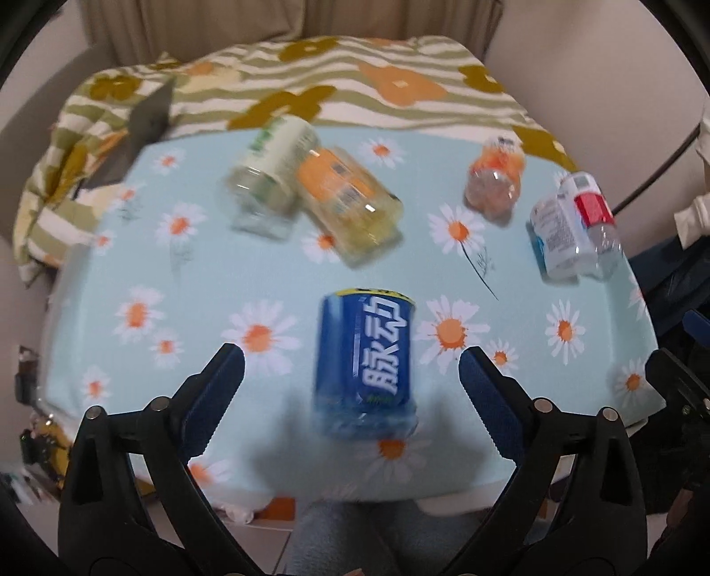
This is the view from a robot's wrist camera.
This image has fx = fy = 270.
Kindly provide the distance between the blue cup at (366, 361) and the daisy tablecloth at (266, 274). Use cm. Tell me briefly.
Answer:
My estimate is 12.7 cm.
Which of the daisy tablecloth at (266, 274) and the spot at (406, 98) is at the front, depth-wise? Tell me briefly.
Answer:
The daisy tablecloth at (266, 274).
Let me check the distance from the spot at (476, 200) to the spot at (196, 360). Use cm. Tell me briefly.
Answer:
approx 30.1 cm
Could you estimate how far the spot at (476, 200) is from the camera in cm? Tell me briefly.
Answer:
I'd say 25.6 cm.
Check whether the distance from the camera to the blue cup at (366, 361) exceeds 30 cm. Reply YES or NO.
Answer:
NO
